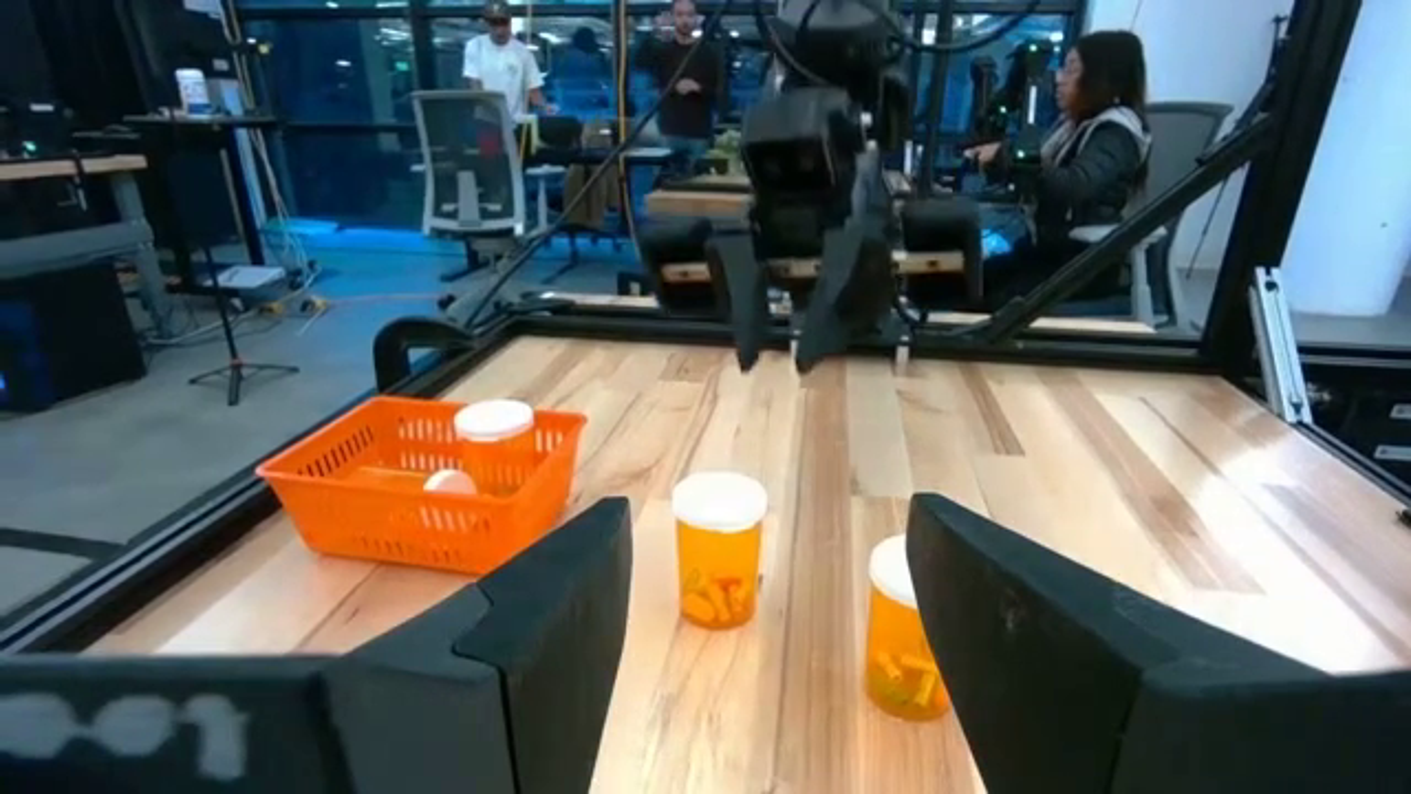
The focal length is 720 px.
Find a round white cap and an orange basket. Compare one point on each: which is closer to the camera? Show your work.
Round white cap: at (889, 570), depth ≈ 28.7 cm
Orange basket: at (400, 433), depth ≈ 46.5 cm
Comparison: 28.7 < 46.5
Closer: round white cap
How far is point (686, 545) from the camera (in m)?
0.34
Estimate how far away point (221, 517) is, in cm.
41.2
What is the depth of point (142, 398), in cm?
271.3
